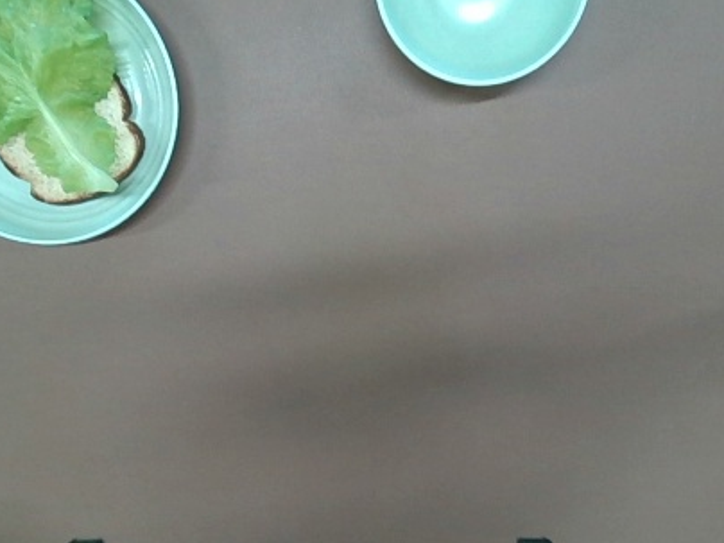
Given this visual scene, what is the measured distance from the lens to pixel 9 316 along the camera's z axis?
536 millimetres

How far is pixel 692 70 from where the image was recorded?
0.497 meters

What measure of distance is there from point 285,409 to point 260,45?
0.274 metres

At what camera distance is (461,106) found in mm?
504

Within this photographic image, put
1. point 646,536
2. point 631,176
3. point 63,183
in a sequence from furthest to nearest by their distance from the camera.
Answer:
point 646,536 → point 631,176 → point 63,183

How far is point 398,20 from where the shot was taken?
0.466m

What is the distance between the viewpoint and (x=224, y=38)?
49.7 centimetres

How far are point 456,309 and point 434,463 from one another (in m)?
0.127

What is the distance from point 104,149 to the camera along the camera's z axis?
48.0cm

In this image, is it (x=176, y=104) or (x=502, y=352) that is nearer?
(x=176, y=104)

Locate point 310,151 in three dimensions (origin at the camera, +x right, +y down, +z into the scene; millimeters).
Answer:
(-37, -87, 510)

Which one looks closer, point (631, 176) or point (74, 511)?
point (631, 176)

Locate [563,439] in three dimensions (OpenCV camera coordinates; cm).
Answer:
(16.0, 13.4, 54.7)

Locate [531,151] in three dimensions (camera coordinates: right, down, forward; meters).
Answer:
(0.123, -0.087, 0.509)

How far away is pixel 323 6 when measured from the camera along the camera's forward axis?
0.493 meters

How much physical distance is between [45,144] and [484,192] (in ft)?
1.018

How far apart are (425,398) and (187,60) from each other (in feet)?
1.014

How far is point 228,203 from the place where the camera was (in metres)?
0.518

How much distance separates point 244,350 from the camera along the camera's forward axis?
0.538 meters

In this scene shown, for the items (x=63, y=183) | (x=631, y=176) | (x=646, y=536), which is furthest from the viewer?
(x=646, y=536)

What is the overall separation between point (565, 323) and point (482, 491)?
0.152 metres

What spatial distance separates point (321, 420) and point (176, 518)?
150 millimetres

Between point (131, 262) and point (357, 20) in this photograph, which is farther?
point (131, 262)
